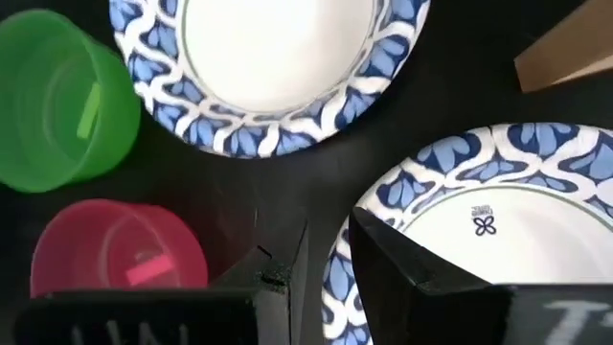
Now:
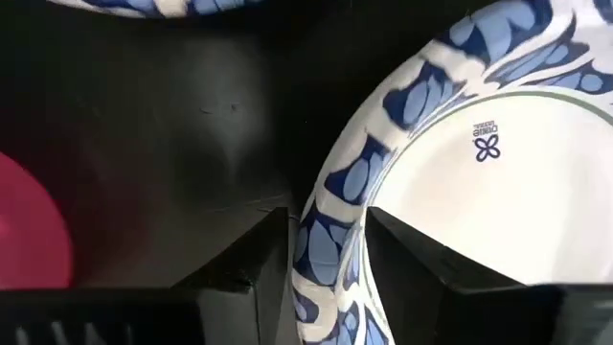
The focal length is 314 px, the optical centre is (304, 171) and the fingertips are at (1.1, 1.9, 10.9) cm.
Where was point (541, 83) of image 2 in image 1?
[517, 181]
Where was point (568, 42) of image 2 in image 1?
[505, 160]
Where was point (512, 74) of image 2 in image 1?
[481, 176]
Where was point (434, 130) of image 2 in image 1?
[435, 210]
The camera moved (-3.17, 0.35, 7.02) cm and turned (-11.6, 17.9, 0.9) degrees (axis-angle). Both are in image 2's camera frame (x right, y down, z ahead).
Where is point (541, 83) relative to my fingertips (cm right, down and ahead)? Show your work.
Same point in image 1: (517, 181)
Lens distortion: small
Without the rotation = (517, 181) rotated by (11.6, -17.9, -0.9) degrees = (397, 117)
Parallax in x = 397 - 541 = -144 px
Pixels from centre = 397 - 304 = 93 px
Depth = (focal length × move right - pixels from centre × move ahead) / parallax = (314 × (-3.17) - 93 × 7.02) / (-144) = (-995.38 - 652.86) / (-144) = -1648.24 / (-144) = 11.4 cm
Right of the camera = (x - centre x) × depth / focal length = (541 - 304) × 11.4 / 314 = 8.6 cm
Down from the camera = (y - centre y) × depth / focal length = (83 - 171) × 11.4 / 314 = -3.2 cm
From the fingertips = (right, down, depth) - fingertips = (8.6, -3.2, 11.4) - (1.1, 1.9, 10.9) = (7.5, -5.1, 0.5) cm
Between the fingers? no
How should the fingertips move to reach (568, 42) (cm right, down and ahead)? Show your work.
Same point in image 1: (505, 160)
Lens distortion: small
Without the rotation = (505, 160) rotated by (11.6, -17.9, -0.9) degrees = (389, 98)
Parallax in x = 389 - 568 = -179 px
Pixels from centre = 389 - 304 = 85 px
Depth = (focal length × move right - pixels from centre × move ahead) / parallax = (314 × (-3.17) - 85 × 7.02) / (-179) = (-995.38 - 596.7) / (-179) = -1592.08 / (-179) = 8.9 cm
Right of the camera = (x - centre x) × depth / focal length = (568 - 304) × 8.9 / 314 = 7.5 cm
Down from the camera = (y - centre y) × depth / focal length = (42 - 171) × 8.9 / 314 = -3.7 cm
From the fingertips = (right, down, depth) - fingertips = (7.5, -3.7, 8.9) - (1.1, 1.9, 10.9) = (6.4, -5.6, -2.0) cm
Between the fingers? no
